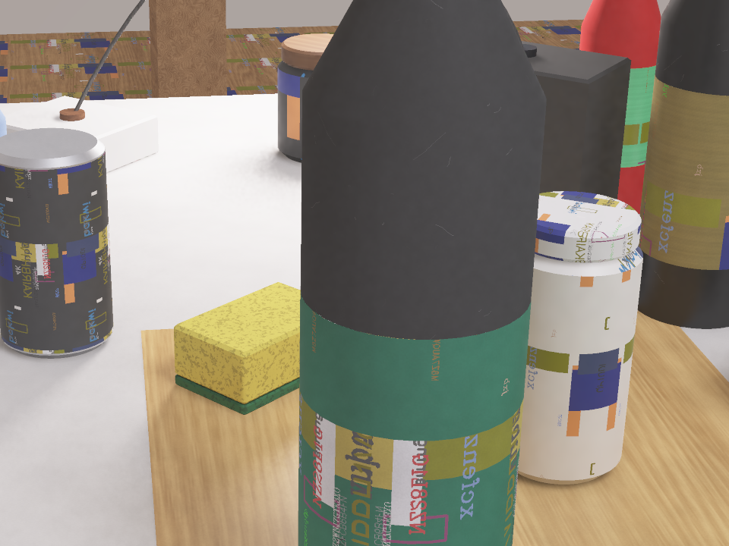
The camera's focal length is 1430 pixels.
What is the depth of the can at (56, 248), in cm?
82.7
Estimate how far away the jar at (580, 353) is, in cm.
70.8
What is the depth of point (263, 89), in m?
4.49
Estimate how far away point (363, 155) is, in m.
0.48
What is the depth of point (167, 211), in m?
1.06
